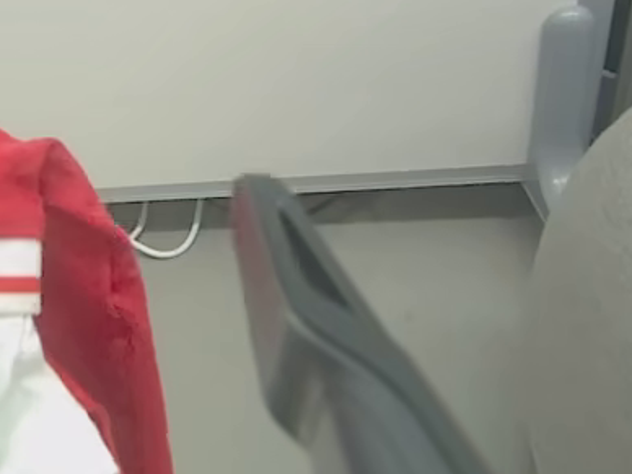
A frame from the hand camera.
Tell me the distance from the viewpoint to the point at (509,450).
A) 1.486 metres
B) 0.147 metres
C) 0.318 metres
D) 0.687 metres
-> D) 0.687 metres
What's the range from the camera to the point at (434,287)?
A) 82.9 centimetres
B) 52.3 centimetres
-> A) 82.9 centimetres
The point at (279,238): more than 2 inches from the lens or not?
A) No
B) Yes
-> B) Yes
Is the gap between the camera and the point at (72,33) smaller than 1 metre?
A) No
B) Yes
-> B) Yes
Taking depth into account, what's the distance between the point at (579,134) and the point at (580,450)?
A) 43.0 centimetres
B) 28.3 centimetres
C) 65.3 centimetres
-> A) 43.0 centimetres
